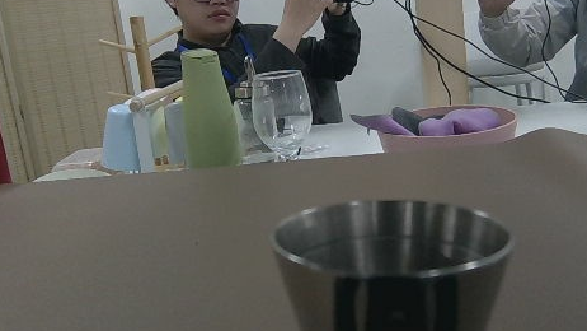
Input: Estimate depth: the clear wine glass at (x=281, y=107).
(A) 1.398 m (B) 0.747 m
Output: B
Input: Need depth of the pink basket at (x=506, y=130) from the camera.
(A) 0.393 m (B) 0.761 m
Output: B
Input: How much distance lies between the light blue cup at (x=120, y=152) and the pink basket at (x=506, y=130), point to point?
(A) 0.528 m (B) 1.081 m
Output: A
